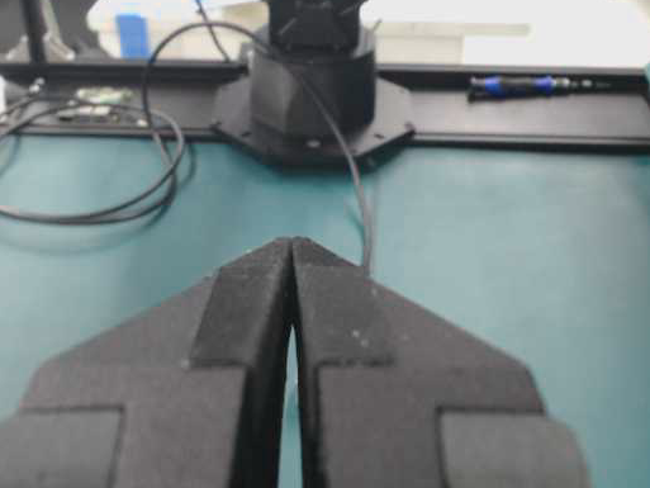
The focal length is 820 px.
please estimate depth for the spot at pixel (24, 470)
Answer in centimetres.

6.7cm

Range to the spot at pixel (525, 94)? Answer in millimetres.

952mm

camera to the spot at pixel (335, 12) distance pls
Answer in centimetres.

69.2cm

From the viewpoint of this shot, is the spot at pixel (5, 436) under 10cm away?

yes

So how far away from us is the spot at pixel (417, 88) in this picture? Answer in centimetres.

97.3cm

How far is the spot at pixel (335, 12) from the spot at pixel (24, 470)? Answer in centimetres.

66.0cm

